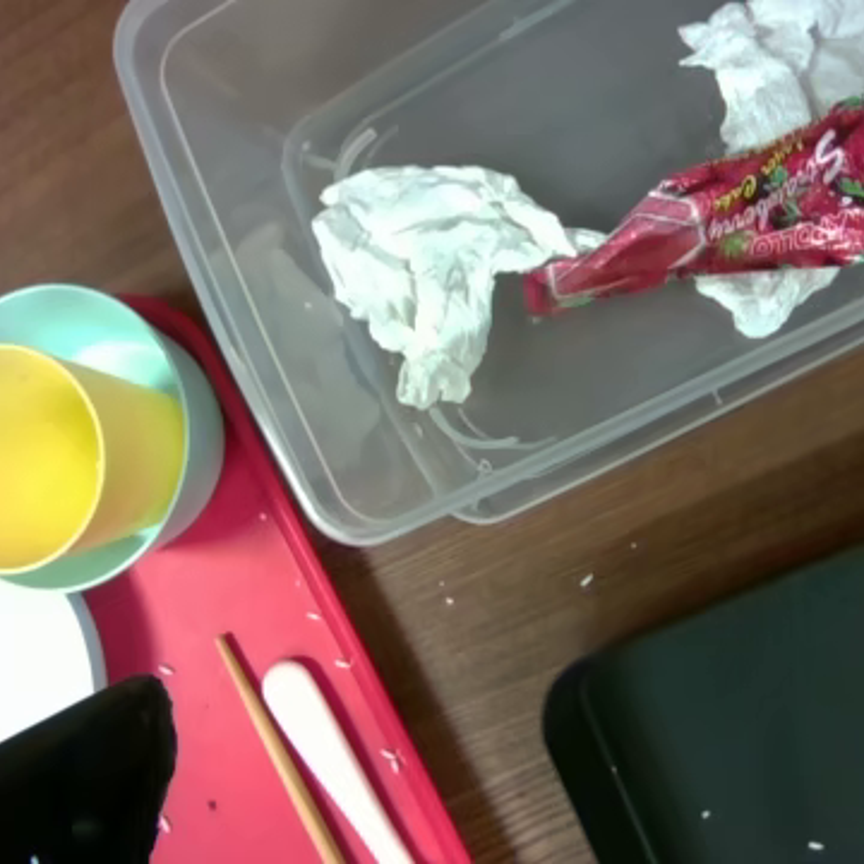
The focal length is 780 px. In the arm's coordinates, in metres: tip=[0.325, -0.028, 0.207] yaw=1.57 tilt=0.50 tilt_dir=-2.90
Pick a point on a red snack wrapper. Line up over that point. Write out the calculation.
Red snack wrapper: at (788, 205)
Going straight down, the gripper lands at: (620, 547)
Offset right in the image ≈ 0.061 m
Offset up in the image ≈ 0.123 m
Image right, in the arm's axes = (cos(yaw), sin(yaw)) = (cos(1.57), sin(1.57)) = (0.001, 1.000)
Image up, in the arm's axes = (-sin(yaw), cos(yaw)) = (-1.000, 0.001)
Move = offset right × image right + offset up × image up = 0.061 × (0.001, 1.000) + 0.123 × (-1.000, 0.001) = (-0.123, 0.061) m
Target = tip + move = (0.325, -0.028) + (-0.123, 0.061) = (0.202, 0.033) m
Distance to move = √((-0.123)² + 0.061²) = 0.137 m
Lined up before the move (within 0.02 m)? 0.137 ≥ 0.02, so no
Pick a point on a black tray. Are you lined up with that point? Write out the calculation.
Black tray: at (730, 728)
Going straight down, the gripper lands at: (620, 547)
Offset right in the image ≈ 0.043 m
Offset up in the image ≈ -0.068 m
Image right, in the arm's axes = (cos(yaw), sin(yaw)) = (cos(1.57), sin(1.57)) = (0.001, 1.000)
Image up, in the arm's axes = (-sin(yaw), cos(yaw)) = (-1.000, 0.001)
Move = offset right × image right + offset up × image up = 0.043 × (0.001, 1.000) + (-0.068) × (-1.000, 0.001) = (0.068, 0.043) m
Target = tip + move = (0.325, -0.028) + (0.068, 0.043) = (0.393, 0.015) m
Distance to move = √(0.068² + 0.043²) = 0.080 m
Lined up (within 0.02 m)? 0.080 ≥ 0.02, so no
